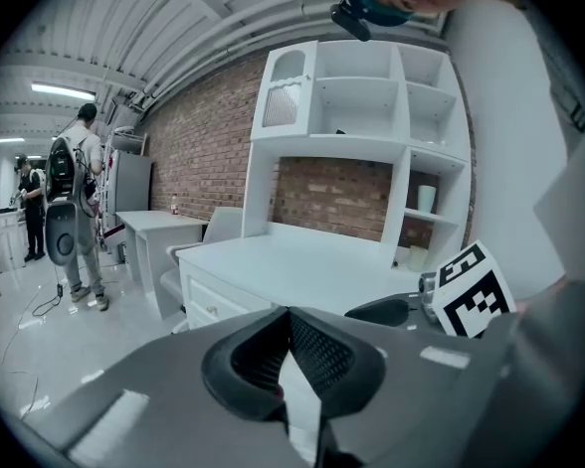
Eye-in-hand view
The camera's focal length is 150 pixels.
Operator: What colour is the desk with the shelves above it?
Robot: White
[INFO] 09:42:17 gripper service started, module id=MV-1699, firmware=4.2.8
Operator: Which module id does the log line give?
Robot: The log line gives the module id as MV-1699.
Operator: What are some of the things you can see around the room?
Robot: A desk with shelves, a chair, cups, people, a brick wall
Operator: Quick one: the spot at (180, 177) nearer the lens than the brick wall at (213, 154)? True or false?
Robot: False.
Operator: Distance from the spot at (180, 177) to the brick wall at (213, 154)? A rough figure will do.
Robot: Approximately 599 mm.
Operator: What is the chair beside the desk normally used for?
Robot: It is normally used for sitting on.
